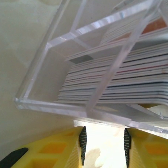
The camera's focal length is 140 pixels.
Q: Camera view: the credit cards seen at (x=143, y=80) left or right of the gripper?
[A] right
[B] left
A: A
